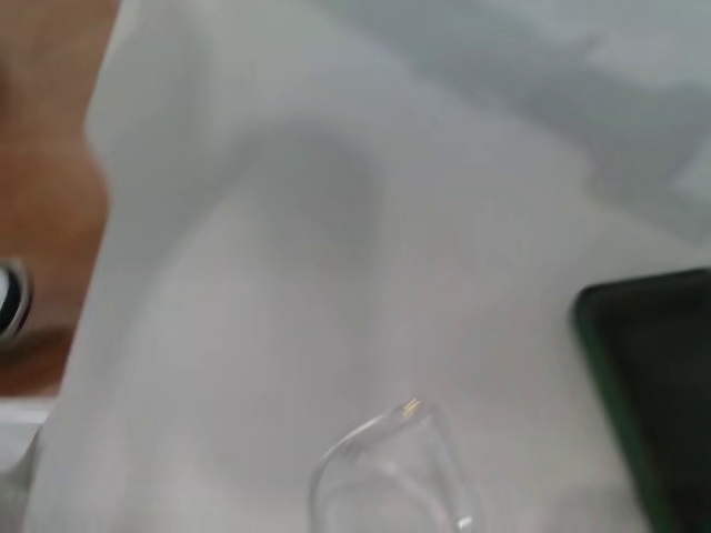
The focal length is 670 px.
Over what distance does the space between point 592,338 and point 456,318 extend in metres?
0.054

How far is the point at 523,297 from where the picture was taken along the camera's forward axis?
0.282 meters

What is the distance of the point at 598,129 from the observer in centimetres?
32.6

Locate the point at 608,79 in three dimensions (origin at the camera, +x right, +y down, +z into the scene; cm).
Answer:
(12.3, -9.6, 34.1)

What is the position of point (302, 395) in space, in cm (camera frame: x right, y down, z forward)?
(-2.3, 4.9, 26.0)

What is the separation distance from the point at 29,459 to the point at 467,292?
7.03 inches

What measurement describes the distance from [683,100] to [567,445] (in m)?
0.188

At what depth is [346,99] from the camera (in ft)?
1.092

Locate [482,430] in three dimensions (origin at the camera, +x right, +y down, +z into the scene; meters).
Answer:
(0.045, 0.061, 0.255)

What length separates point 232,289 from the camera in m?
0.282

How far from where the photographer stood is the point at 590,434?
254 mm

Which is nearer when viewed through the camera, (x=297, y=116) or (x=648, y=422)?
(x=648, y=422)

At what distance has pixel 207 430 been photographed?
25.2 centimetres

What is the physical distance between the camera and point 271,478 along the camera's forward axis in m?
0.245

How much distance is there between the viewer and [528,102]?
334 mm

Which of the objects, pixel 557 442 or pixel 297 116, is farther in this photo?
pixel 297 116

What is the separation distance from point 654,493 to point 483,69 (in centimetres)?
21.4

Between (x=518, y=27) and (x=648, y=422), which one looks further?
(x=518, y=27)

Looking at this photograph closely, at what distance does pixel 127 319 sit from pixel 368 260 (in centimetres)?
10.2

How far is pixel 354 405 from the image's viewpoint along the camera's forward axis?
0.259 m

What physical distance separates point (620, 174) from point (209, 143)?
192mm
